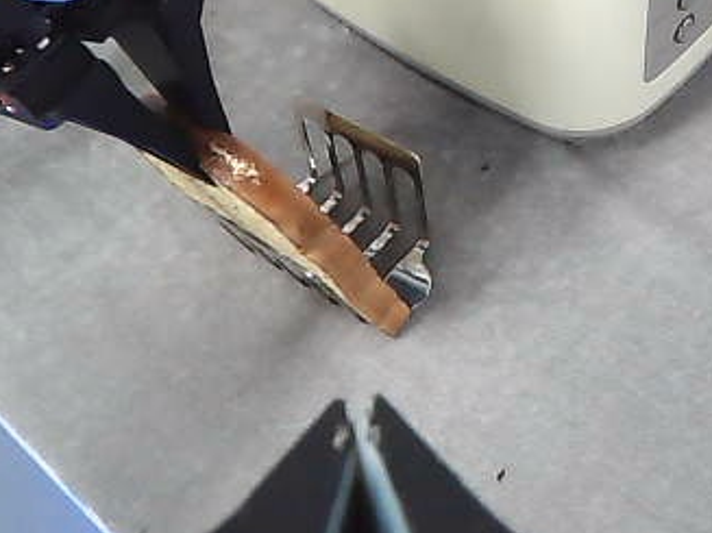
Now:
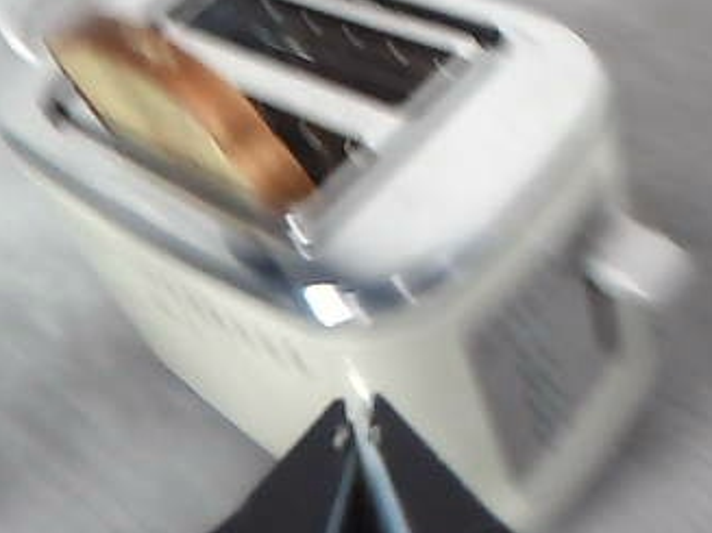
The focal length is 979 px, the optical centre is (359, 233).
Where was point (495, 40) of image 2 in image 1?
out of view
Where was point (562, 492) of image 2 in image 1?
[670, 92]
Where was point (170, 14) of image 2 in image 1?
out of view
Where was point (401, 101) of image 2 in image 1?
out of view
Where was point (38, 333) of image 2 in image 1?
out of view
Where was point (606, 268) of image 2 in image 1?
out of view
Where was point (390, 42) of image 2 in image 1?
out of view
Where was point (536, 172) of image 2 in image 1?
out of view
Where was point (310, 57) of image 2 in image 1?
out of view
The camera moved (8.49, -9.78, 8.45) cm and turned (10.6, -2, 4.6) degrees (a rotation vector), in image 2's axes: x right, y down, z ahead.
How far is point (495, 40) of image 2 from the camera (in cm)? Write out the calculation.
Same point in image 1: out of view, so can't triangulate
Depth by eye ≈ 35.6 cm
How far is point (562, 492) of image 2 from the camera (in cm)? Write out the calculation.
Same point in image 1: (670, 92)
Lens distortion: small
Without the rotation = (670, 92) rotated by (-10.6, 2, -4.6) degrees = (699, 248)
Shift in y = 248 - 492 = -244 px
Pixels from centre = 248 - 233 = 15 px
Depth = (focal length · move down - pixels from centre · move ahead) / shift = (979 · (-9.78) - 15 · 8.45) / (-244) = (-9574.62 - 126.75) / (-244) = -9701.37 / (-244) = 39.8 cm
